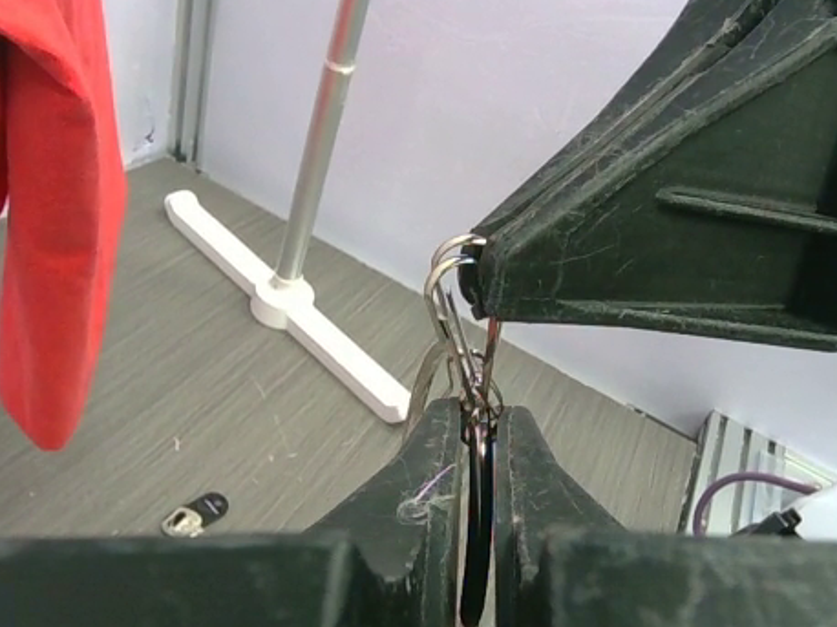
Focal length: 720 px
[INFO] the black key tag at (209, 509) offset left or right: left: 0.20 m
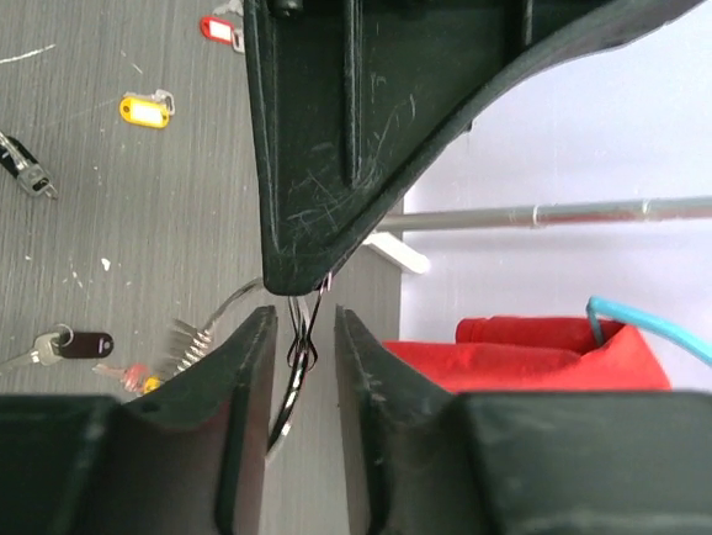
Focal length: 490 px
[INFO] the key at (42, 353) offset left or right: left: 0.21 m
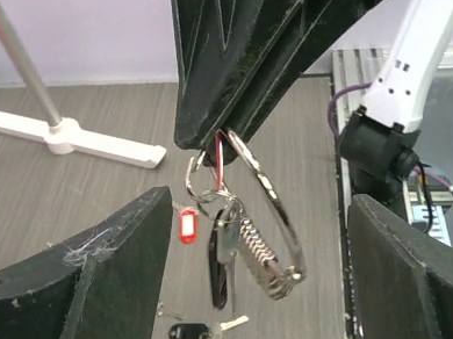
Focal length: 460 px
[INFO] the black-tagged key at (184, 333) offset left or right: left: 0.09 m
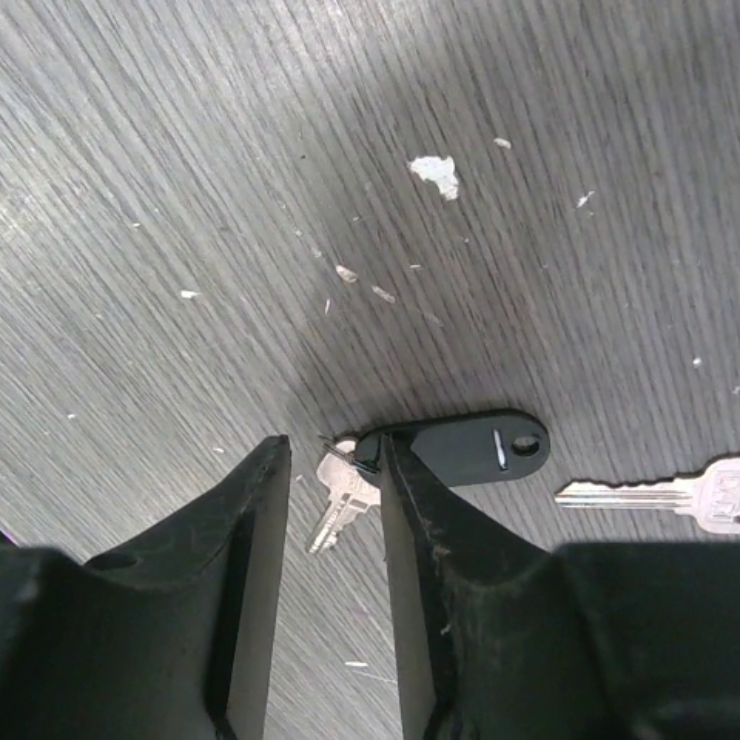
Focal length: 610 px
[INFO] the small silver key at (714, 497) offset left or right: right: 0.09 m
